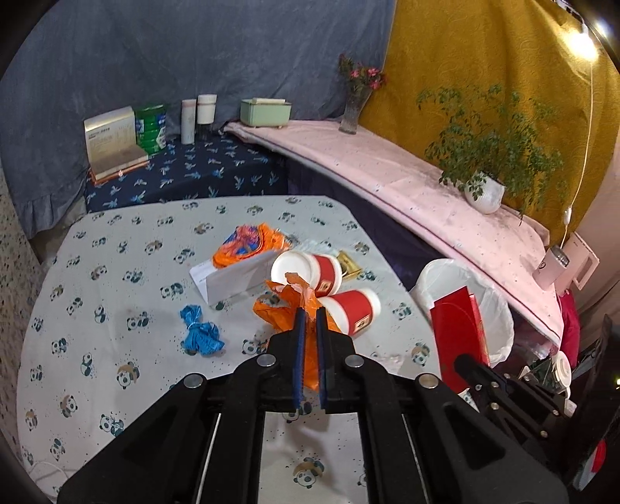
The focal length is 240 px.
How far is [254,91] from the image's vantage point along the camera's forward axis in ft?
2.87

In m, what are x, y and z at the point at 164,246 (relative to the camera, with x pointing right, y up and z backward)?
(-0.253, 0.009, -0.355)

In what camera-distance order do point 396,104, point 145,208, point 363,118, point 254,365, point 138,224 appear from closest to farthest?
1. point 254,365
2. point 138,224
3. point 145,208
4. point 396,104
5. point 363,118

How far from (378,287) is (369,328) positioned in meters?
0.09

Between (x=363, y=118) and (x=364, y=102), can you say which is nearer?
(x=364, y=102)

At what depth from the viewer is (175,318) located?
265 millimetres

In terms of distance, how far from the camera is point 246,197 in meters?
0.51

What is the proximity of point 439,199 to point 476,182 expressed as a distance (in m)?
0.19

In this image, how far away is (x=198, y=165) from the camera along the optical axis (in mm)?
677

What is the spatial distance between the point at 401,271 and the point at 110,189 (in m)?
0.98

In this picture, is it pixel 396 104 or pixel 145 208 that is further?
pixel 396 104

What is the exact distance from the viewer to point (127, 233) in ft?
1.18

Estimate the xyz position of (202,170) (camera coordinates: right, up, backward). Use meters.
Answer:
(-0.335, 0.252, -0.651)

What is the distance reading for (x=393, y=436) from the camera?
41mm

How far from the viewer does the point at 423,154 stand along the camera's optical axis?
1043mm

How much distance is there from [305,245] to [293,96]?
0.98 meters

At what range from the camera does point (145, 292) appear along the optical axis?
280mm

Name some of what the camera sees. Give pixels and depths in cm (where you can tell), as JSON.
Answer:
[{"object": "carton", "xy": [457, 333], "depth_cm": 18.0}, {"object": "panda-print table", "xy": [116, 271], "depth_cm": 29.0}, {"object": "white box", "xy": [233, 277], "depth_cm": 27.6}, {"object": "gold packet", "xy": [349, 266], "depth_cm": 38.7}, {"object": "orange plastic wrapper", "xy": [290, 309]}, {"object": "blue wrapper", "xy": [202, 332], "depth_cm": 24.4}]
